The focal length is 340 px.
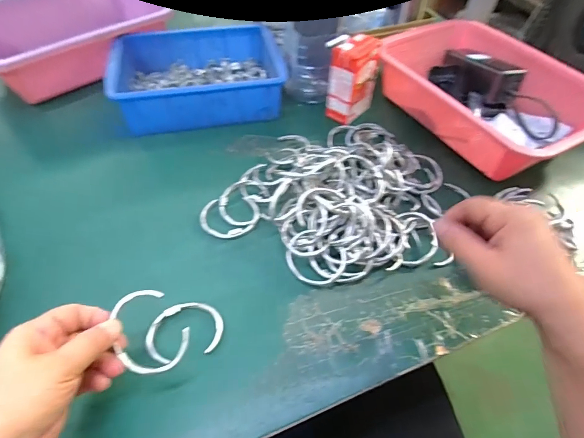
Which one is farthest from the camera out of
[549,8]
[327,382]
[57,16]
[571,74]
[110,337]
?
[549,8]

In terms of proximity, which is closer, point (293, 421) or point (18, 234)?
point (293, 421)

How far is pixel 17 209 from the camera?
15.65 inches

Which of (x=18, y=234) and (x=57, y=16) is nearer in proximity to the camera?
(x=18, y=234)

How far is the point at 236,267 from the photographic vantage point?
376mm

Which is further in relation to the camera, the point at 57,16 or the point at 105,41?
the point at 57,16

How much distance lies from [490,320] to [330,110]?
35.3cm

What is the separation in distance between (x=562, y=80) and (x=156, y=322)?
24.03 inches

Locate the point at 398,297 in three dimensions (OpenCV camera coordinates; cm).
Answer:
(11.1, 8.2, 35.7)

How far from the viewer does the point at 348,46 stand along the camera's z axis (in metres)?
0.46

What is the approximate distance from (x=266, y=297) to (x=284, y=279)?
0.03m

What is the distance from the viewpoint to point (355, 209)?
1.221 feet

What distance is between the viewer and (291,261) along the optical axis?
37.3cm

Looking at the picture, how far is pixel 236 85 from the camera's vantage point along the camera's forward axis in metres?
0.48

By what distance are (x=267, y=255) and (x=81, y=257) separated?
0.666 feet

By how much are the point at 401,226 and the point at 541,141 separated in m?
0.26

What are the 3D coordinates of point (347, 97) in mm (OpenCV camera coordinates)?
(79, -174, 491)

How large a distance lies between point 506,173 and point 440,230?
0.23 m

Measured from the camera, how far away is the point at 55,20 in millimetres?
612

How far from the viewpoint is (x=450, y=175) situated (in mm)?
531

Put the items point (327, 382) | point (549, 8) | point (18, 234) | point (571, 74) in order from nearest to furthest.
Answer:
point (327, 382)
point (18, 234)
point (571, 74)
point (549, 8)

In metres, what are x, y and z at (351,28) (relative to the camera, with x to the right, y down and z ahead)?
(0.114, -0.364, 0.655)

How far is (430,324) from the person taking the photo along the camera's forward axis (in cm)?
34.0
